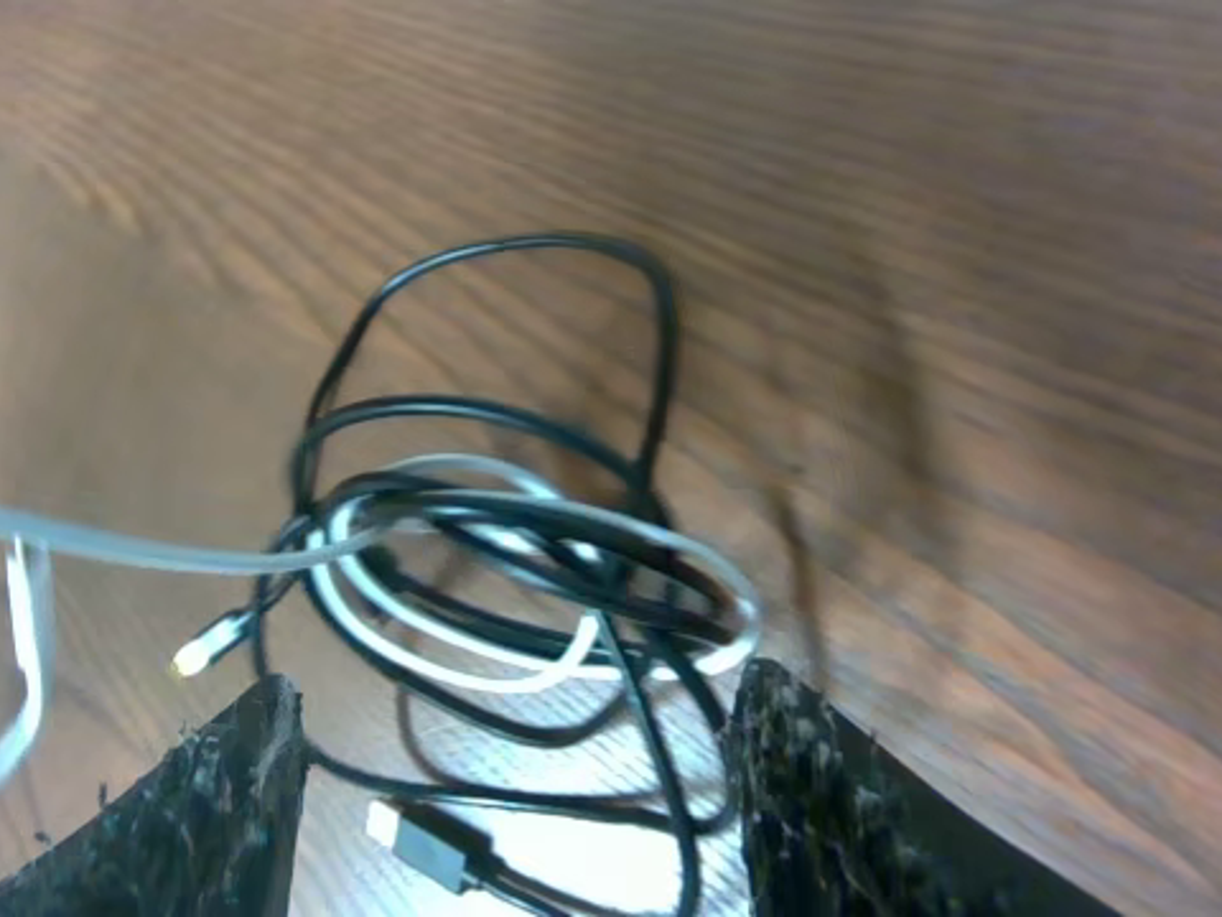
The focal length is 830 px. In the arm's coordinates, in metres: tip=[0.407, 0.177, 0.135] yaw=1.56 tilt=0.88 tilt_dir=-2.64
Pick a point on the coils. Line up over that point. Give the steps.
Coils: pixel (505, 561)
Where the gripper would land: (778, 735)
Gap right in the picture ≈ -0.055 m
Gap up in the picture ≈ 0.042 m
Picture right, in the arm's axes = (cos(yaw), sin(yaw)) = (cos(1.56), sin(1.56)) = (0.011, 1.000)
Picture up, in the arm's axes = (-sin(yaw), cos(yaw)) = (-1.000, 0.011)
Move = gap right × picture right + gap up × picture up = -0.055 × (0.011, 1.000) + 0.042 × (-1.000, 0.011) = (-0.043, -0.055) m
Goal = tip + move = (0.407, 0.177) + (-0.043, -0.055) = (0.364, 0.122) m
Length of the move = √((-0.043)² + (-0.055)²) = 0.070 m
Lined up before the move (within 0.02 m)? 0.070 ≥ 0.02, so no
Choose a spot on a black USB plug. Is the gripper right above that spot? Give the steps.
Black USB plug: pixel (431, 841)
Where the gripper would land: (778, 735)
Gap right in the picture ≈ -0.108 m
Gap up in the picture ≈ -0.033 m
Picture right, in the arm's axes = (cos(yaw), sin(yaw)) = (cos(1.56), sin(1.56)) = (0.011, 1.000)
Picture up, in the arm's axes = (-sin(yaw), cos(yaw)) = (-1.000, 0.011)
Move = gap right × picture right + gap up × picture up = -0.108 × (0.011, 1.000) + (-0.033) × (-1.000, 0.011) = (0.032, -0.108) m
Goal = tip + move = (0.407, 0.177) + (0.032, -0.108) = (0.439, 0.069) m
Length of the move = √(0.032² + (-0.108)²) = 0.113 m
Lined up (within 0.02 m)? 0.113 ≥ 0.02, so no
